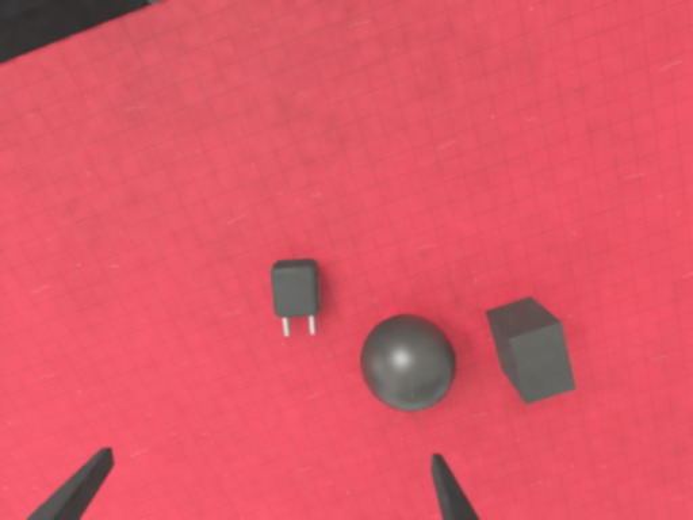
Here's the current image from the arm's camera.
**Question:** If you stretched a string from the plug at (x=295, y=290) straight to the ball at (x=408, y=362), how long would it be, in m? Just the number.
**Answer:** 0.087

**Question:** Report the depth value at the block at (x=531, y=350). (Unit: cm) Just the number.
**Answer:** 28.7

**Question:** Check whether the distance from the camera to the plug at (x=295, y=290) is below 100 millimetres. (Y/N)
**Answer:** N.

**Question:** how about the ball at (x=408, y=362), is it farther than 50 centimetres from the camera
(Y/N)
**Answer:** N.

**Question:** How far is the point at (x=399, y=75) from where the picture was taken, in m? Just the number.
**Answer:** 0.277

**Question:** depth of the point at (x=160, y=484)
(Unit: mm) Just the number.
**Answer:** 364

